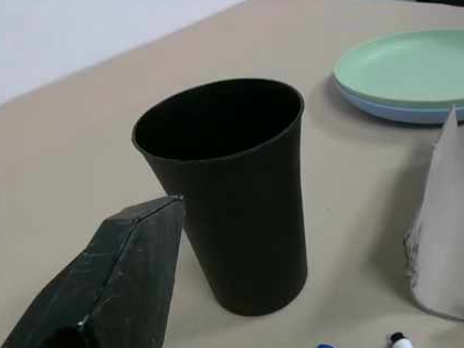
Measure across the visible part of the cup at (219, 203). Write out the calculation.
Real size ≈ 11.9 cm
Edges: (217, 81), (222, 304)
Size in the image = √((222 − 217)² + (304 − 81)²) = 223 px
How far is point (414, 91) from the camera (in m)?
0.415
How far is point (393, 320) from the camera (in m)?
0.220
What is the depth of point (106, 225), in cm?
7.7
